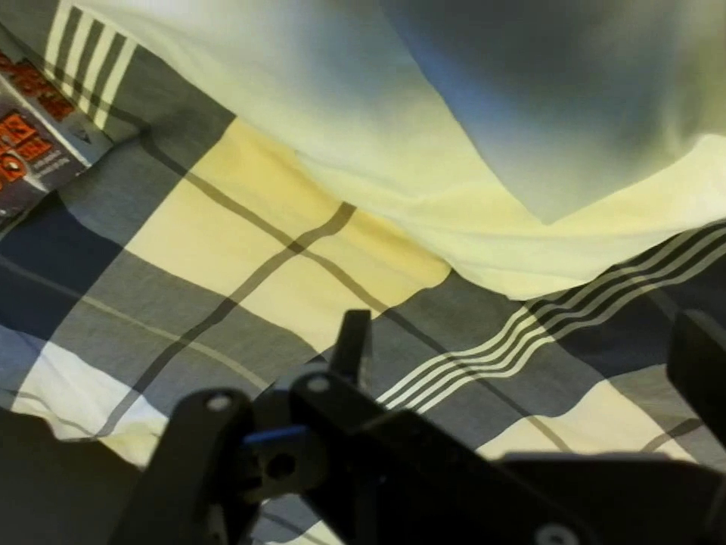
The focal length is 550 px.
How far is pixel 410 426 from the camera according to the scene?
3.67 inches

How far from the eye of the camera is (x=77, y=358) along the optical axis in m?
0.47

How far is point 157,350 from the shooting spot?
0.47 meters

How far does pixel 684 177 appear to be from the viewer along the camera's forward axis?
218 mm

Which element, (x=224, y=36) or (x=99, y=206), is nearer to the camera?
(x=224, y=36)

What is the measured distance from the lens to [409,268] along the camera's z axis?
13.82 inches

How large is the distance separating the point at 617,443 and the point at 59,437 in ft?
1.68

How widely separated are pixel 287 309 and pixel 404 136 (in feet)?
0.69

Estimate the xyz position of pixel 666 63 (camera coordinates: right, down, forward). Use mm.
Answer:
(96, -66, 168)

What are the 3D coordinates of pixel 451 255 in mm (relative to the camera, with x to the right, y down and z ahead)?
(48, -9, 296)

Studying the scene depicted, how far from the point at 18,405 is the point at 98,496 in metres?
0.14

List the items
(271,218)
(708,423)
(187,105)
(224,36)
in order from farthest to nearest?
(271,218), (187,105), (224,36), (708,423)

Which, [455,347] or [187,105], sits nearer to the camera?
[187,105]

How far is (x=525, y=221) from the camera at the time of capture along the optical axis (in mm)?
249

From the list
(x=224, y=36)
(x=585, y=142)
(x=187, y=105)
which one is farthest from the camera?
(x=187, y=105)

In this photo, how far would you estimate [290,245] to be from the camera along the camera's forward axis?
0.36m

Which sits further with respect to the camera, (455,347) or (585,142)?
(455,347)

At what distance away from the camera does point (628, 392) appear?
1.288ft

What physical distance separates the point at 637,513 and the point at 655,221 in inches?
7.45

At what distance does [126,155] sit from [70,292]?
0.444 ft

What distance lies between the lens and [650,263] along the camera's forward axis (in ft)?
1.07

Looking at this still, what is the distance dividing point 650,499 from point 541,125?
135 mm

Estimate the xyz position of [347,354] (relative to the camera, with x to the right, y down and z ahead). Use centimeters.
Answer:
(-0.3, 1.9, 13.1)
